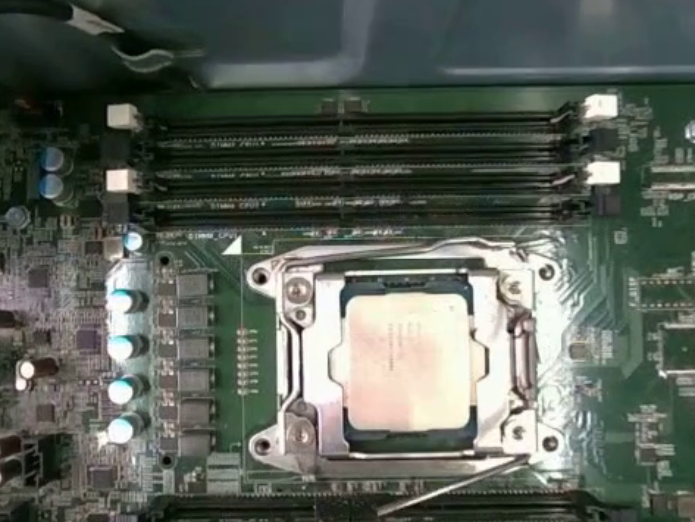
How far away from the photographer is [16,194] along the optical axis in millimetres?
191

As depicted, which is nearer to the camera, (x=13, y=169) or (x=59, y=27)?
(x=59, y=27)

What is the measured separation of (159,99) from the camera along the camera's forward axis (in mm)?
193

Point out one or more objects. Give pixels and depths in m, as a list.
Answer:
- thin silver retention lever (453, 487): 0.186 m

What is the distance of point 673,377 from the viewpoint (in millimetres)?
196

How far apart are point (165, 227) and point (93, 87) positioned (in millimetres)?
53

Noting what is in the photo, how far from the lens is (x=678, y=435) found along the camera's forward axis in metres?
0.194

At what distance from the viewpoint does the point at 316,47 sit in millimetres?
178

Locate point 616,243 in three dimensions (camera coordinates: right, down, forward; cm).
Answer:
(8.9, -0.6, 19.8)

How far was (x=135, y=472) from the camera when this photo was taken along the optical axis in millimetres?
184

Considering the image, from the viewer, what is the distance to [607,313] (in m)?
0.196

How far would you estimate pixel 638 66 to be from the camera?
19.6 cm

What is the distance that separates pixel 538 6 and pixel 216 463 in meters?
0.163

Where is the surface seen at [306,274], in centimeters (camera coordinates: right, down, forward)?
(-1.3, 0.4, 18.7)

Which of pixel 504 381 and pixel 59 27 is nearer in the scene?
pixel 59 27

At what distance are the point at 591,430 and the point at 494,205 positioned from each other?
0.080 m
